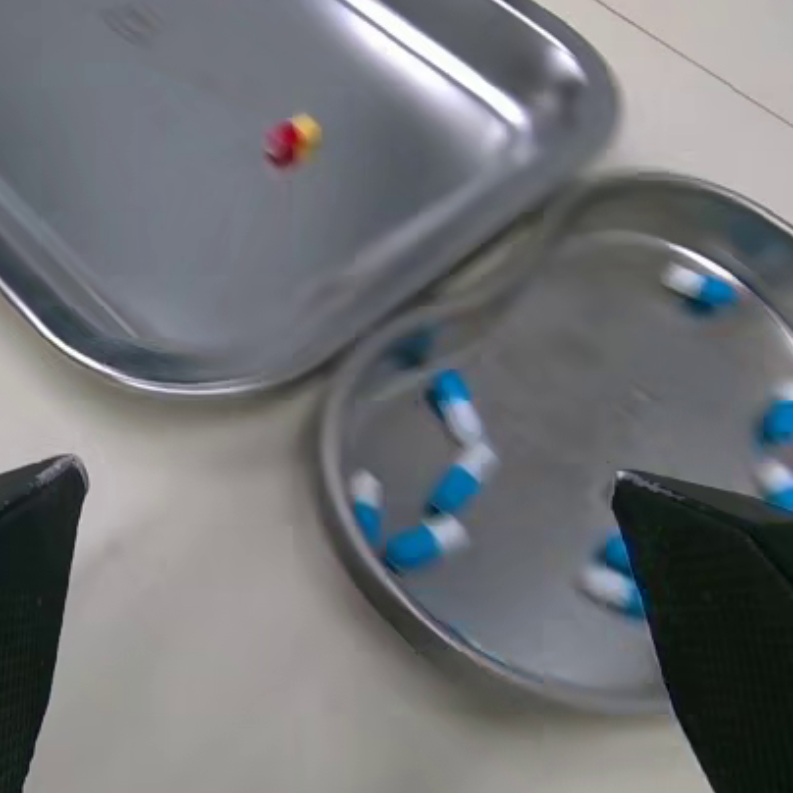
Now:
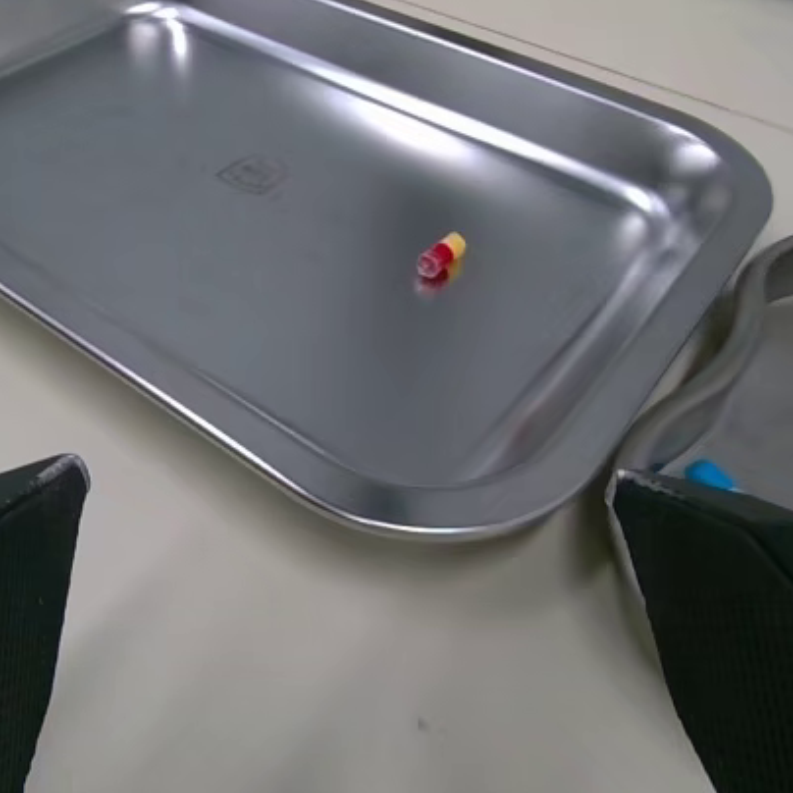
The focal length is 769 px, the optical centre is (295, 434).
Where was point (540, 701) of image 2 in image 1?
[233, 548]
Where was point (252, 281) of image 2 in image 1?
[100, 131]
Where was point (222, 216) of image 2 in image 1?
[92, 60]
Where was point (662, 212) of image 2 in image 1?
[522, 126]
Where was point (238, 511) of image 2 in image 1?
[20, 346]
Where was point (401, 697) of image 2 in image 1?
[114, 525]
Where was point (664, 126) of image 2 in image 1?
[544, 38]
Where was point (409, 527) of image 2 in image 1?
[137, 380]
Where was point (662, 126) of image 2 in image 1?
[542, 37]
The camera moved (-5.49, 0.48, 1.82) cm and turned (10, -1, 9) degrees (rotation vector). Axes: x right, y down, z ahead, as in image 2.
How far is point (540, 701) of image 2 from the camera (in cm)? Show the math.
Match in image 1: (233, 548)
Lens distortion: small
Without the rotation = (233, 548) rotated by (-10, 1, -9) degrees = (274, 697)
Shift in x = 274 − 540 = -266 px
Pixels from centre = 274 − 295 = -21 px
Depth = (focal length × move right − pixels from centre × move ahead) ÷ shift = (769 × (-5.49) − (-21) × 1.82) ÷ (-266) = (-4221.81 − (-38.22)) ÷ (-266) = -4183.59 ÷ (-266) = 15.7 cm
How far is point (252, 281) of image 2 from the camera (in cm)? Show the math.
Match in image 1: (100, 131)
Lens distortion: small
Without the rotation = (100, 131) rotated by (-10, 1, -9) degrees = (91, 309)
Shift in x = 91 − 252 = -161 px
Pixels from centre = 91 − 295 = -204 px
Depth = (focal length × move right − pixels from centre × move ahead) ÷ shift = (769 × (-5.49) − (-204) × 1.82) ÷ (-161) = (-4221.81 − (-371.28)) ÷ (-161) = -3850.53 ÷ (-161) = 23.9 cm
